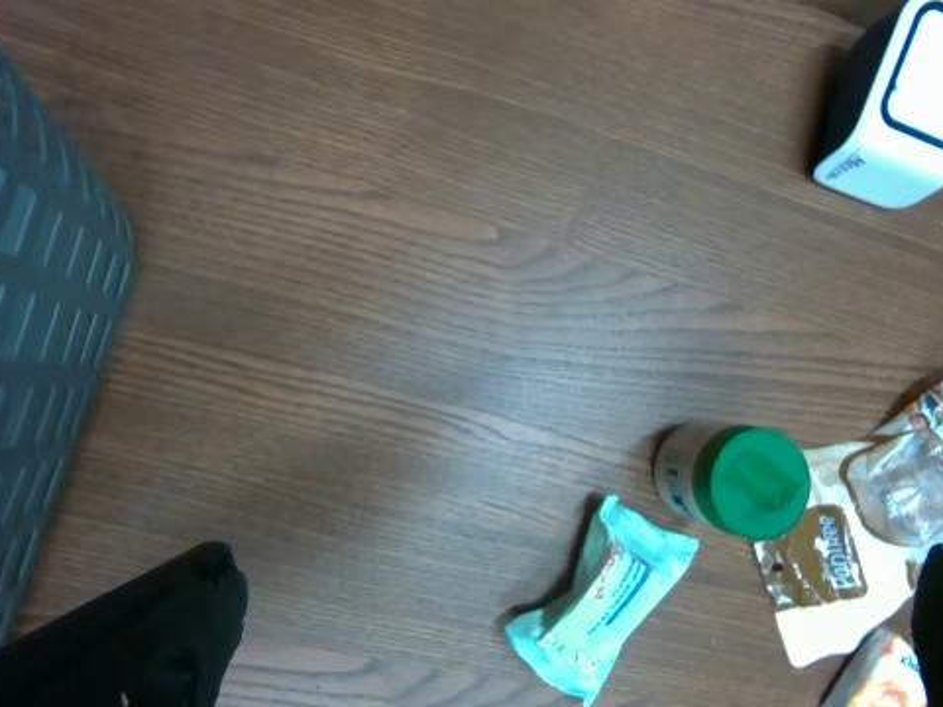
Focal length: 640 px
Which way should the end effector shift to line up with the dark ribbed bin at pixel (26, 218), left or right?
Pretty sure it's left.
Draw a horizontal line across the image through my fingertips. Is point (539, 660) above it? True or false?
False.
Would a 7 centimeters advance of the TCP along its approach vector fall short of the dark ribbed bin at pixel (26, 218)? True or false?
true
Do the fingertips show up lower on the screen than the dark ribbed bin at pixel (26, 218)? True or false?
True.
